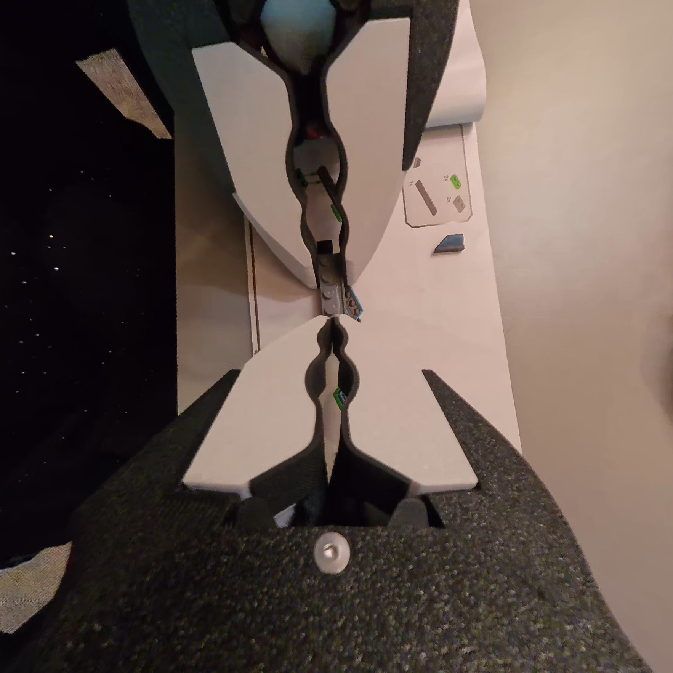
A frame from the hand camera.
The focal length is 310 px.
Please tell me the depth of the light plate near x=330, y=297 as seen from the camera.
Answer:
Approximately 5.9 inches.
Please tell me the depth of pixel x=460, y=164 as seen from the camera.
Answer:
Approximately 6.4 inches.
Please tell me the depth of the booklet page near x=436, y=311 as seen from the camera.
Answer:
Approximately 6.1 inches.
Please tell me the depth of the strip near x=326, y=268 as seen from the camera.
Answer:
Approximately 6.0 inches.
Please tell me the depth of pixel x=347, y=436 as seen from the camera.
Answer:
Approximately 2.9 inches.
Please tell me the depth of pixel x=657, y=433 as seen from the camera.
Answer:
Approximately 5.7 inches.
